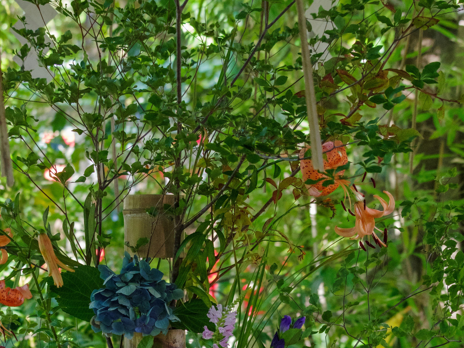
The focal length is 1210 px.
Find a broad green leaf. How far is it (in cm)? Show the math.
Location: (78, 292)
Opposite edges: (70, 315), (87, 266)
Size in the image = √((87 - 70)² + (315 - 266)²) = 52 px
Physical size ≈ 7.7 cm
Depth = focal length · physical size / size in the image = 1210 · 7.7 / 52 = 179.2 cm
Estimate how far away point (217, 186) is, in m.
1.86
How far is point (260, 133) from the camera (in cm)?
177.1
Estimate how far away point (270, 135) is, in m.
1.77
